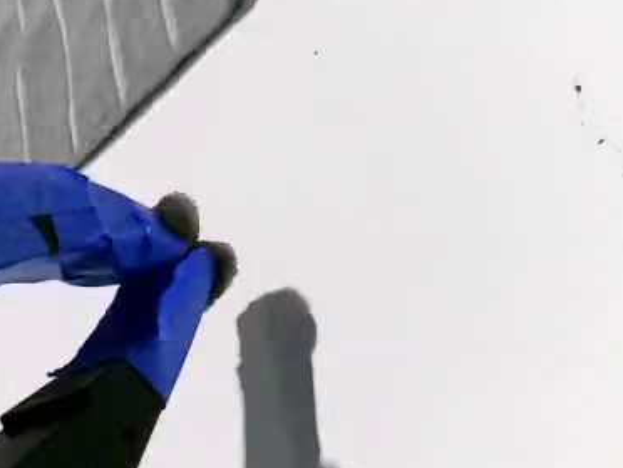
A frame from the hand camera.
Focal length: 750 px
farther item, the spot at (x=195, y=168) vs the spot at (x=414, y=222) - The spot at (x=195, y=168).
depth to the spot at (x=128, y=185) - 210 mm.
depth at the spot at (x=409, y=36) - 157 mm.
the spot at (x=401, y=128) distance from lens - 154 mm.
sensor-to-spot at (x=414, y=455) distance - 137 mm.
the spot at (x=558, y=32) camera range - 136 mm.
